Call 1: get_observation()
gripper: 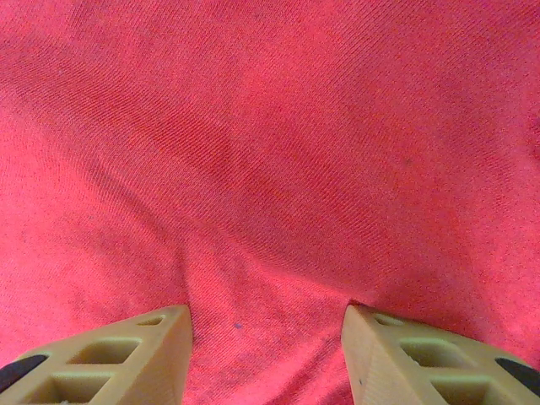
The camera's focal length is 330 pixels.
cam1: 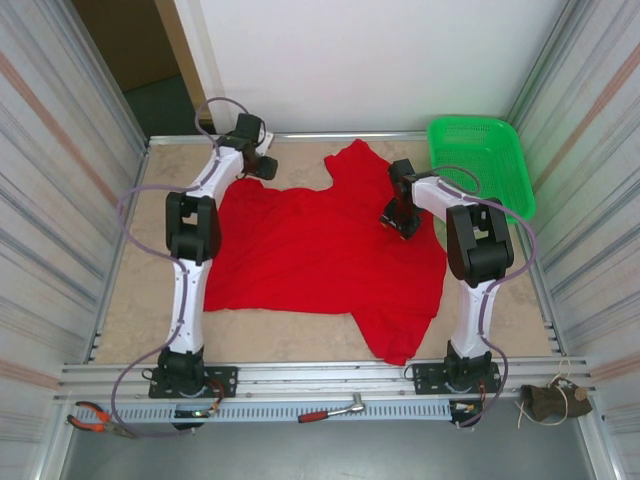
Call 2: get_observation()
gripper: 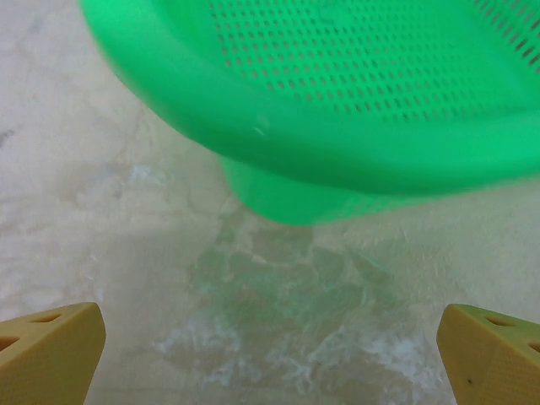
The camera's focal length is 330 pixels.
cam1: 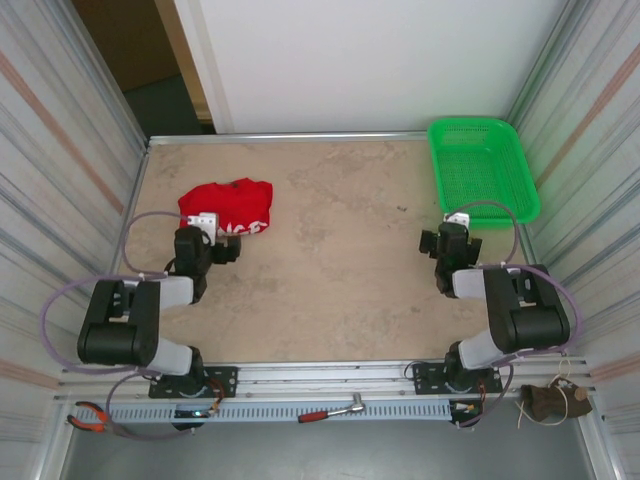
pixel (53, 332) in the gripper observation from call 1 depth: 102mm
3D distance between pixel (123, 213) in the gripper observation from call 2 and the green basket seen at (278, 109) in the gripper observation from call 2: 116mm
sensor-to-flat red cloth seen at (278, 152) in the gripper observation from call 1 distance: 73mm
